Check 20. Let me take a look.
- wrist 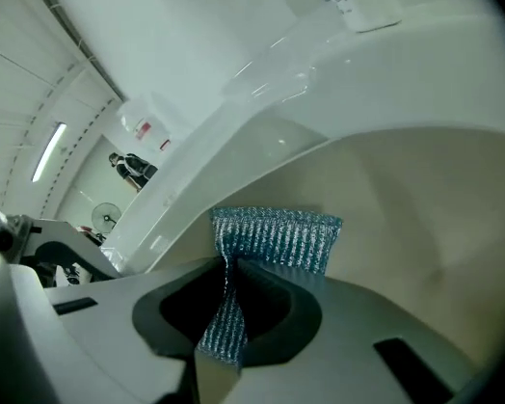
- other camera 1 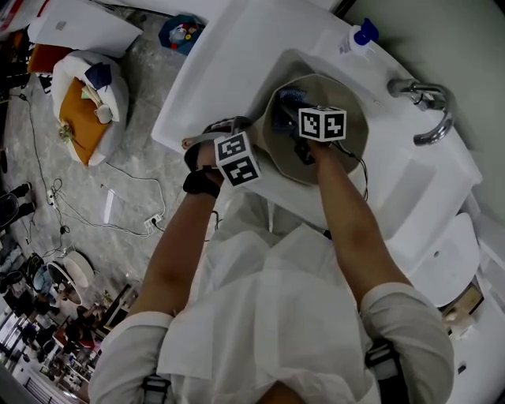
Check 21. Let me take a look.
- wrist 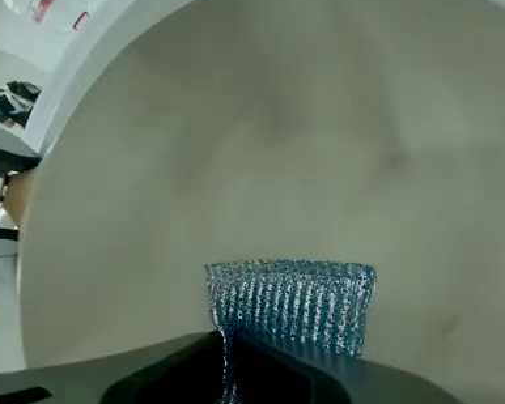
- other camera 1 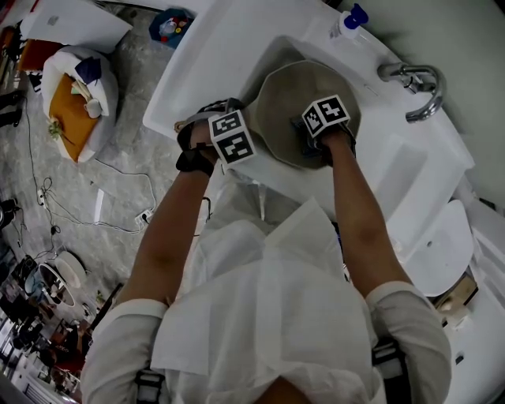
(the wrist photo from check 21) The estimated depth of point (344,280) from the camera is 0.100 m.
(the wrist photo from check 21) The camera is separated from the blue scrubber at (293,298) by 0.100 m.
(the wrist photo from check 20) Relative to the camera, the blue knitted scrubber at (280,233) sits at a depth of 0.111 m.
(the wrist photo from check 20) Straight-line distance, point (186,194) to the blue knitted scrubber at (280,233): 0.090 m.
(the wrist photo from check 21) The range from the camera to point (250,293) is 0.102 m.
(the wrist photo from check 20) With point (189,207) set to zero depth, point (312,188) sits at -0.029 m.
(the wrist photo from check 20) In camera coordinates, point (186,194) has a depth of 0.126 m.
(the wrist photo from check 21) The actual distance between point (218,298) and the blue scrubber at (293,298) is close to 0.043 m.
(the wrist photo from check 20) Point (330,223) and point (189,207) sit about 0.121 m from each other.
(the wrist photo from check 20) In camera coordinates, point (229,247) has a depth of 0.112 m.
